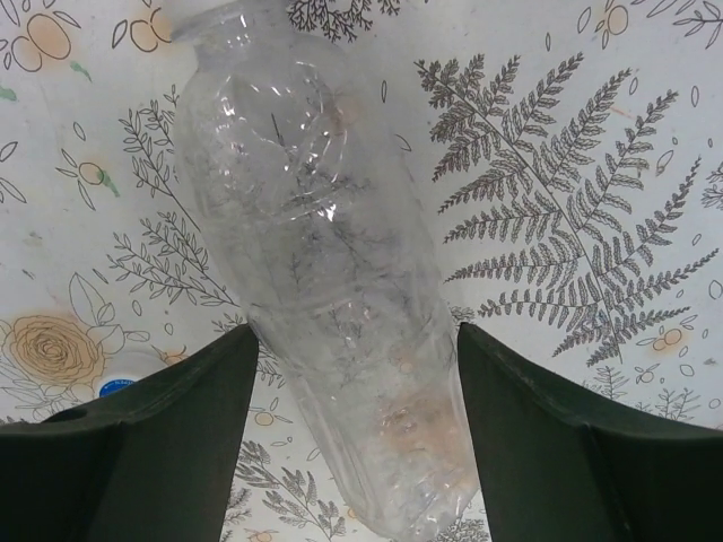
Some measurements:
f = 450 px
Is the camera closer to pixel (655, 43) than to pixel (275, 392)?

Yes.

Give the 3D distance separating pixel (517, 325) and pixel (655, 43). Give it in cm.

11.4 cm.

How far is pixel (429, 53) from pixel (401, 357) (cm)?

11.4 cm.

